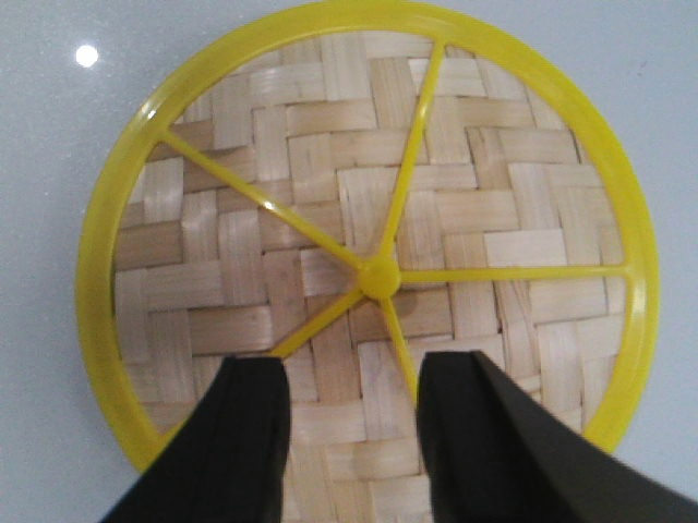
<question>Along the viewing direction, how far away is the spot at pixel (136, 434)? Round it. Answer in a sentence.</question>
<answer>It's 0.19 m away.</answer>
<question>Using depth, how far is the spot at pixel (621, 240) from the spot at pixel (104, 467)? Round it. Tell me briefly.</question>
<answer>0.22 m</answer>
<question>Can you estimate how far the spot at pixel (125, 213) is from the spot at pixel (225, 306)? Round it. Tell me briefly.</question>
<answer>approx 0.05 m</answer>
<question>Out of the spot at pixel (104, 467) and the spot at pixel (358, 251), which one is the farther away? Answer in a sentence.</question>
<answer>The spot at pixel (104, 467) lies farther out.</answer>
